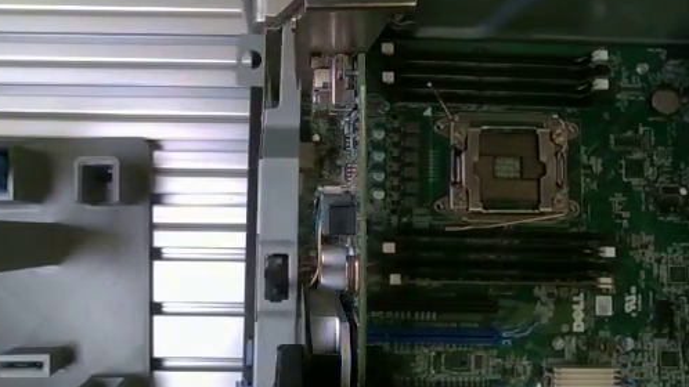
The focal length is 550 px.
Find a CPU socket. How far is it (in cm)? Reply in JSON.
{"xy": [507, 155], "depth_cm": 37.9}
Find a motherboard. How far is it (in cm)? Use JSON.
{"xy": [509, 213], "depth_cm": 37.5}
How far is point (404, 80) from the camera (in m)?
0.380
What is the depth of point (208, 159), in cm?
40.0
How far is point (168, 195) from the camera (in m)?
0.398
